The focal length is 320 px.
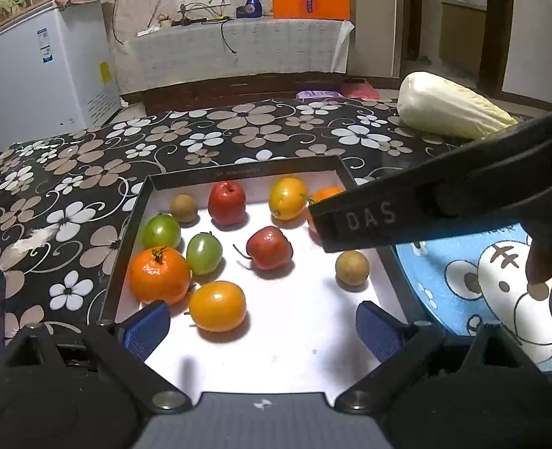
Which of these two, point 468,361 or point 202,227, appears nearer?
point 468,361

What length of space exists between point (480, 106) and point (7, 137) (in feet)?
7.510

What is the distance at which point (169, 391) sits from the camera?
0.062 metres

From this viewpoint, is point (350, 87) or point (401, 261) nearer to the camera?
point (401, 261)

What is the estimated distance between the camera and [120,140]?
439 millimetres

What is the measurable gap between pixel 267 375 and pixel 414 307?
0.092m

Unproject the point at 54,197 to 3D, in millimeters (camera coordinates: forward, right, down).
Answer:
(330, -276, -35)

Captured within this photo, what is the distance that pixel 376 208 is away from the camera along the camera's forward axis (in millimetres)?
88

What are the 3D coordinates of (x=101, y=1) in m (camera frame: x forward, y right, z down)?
(1.486, -1.131, -1.486)

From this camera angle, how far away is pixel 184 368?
0.174 m

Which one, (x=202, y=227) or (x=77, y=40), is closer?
(x=202, y=227)

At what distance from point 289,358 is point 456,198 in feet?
0.477

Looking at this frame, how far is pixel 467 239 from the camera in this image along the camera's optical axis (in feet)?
0.798

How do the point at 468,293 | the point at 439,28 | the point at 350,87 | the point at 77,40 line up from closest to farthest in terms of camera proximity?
the point at 468,293, the point at 77,40, the point at 350,87, the point at 439,28

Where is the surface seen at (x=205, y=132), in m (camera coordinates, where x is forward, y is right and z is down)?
(0.432, -0.099, -0.130)

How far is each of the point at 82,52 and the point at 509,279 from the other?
6.555 ft

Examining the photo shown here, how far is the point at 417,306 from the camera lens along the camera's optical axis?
0.530 ft

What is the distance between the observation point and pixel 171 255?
8.00 inches

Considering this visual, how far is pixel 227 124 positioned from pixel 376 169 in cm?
23.1

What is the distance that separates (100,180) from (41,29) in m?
1.555

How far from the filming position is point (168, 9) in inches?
64.71

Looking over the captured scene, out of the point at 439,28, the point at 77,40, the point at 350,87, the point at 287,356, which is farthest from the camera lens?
the point at 439,28

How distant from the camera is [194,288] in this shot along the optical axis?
22.1cm
